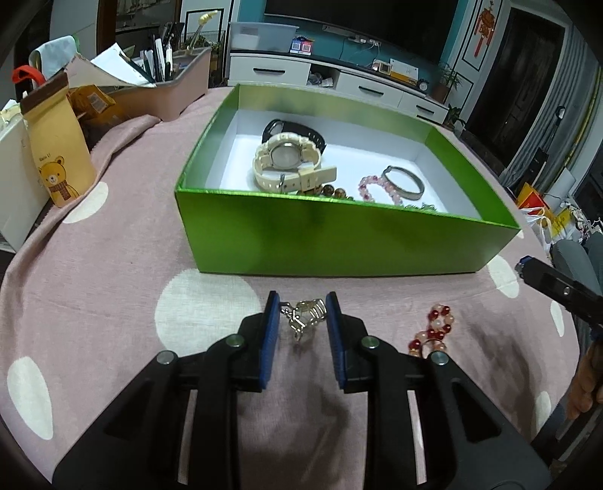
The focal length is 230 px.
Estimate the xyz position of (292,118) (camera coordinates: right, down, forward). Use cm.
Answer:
(-1.1, -15.0, 25.9)

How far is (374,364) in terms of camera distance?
2.68 inches

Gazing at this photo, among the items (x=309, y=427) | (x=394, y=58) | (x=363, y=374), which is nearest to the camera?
(x=363, y=374)

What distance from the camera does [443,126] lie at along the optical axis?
1.96 metres

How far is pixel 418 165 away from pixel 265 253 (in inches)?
11.57

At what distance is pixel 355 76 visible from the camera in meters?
1.45

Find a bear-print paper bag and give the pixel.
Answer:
[56,151]

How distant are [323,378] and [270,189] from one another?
159 millimetres

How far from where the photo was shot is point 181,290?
5.44 inches

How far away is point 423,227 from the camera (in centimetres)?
12.7

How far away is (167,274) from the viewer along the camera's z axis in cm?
14.2

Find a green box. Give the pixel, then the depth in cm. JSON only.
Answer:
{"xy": [339, 238], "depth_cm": 12.8}

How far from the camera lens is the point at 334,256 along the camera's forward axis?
14.3cm

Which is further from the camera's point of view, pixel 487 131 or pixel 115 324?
pixel 487 131

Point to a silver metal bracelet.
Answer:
(307, 315)

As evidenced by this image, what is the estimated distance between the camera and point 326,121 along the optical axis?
0.27 m

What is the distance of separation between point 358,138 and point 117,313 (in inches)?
12.81

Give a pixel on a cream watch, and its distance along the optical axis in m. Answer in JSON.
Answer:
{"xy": [288, 160], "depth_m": 0.224}

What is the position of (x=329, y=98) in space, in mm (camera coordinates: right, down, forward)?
(35, -170, 241)

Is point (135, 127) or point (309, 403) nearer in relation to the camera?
point (309, 403)
